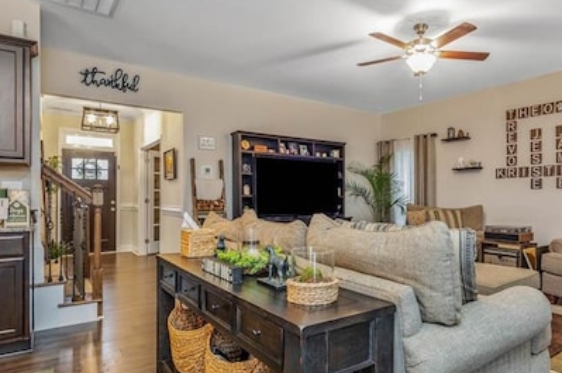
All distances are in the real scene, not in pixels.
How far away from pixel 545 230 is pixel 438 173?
1770 millimetres

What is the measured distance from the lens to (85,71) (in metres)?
4.52

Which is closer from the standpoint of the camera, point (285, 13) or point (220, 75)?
point (285, 13)

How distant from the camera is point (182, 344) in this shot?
2210mm

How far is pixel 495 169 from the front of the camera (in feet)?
16.3

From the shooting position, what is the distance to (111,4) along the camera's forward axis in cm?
328

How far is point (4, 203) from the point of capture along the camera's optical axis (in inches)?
126

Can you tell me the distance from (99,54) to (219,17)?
5.64ft

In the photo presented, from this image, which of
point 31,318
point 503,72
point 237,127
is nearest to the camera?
point 31,318

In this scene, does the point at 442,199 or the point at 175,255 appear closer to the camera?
the point at 175,255

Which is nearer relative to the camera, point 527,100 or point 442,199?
point 527,100

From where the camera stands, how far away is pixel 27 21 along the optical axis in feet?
11.0

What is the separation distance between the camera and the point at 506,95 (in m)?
4.84

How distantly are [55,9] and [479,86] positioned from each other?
4.81 meters

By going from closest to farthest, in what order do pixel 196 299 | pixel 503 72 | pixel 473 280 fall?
1. pixel 473 280
2. pixel 196 299
3. pixel 503 72

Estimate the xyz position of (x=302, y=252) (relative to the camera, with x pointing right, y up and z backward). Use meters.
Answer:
(0.11, -0.30, -1.73)

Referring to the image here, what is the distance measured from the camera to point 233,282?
5.34 feet

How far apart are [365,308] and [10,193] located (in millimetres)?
3114

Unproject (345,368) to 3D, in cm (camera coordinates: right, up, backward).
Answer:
(21, -56, -117)

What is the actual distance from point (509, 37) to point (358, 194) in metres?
3.53

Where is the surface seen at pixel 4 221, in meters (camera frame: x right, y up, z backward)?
(-2.01, -0.27, -3.19)

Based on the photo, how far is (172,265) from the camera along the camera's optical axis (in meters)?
2.16

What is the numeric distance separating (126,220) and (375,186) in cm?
498
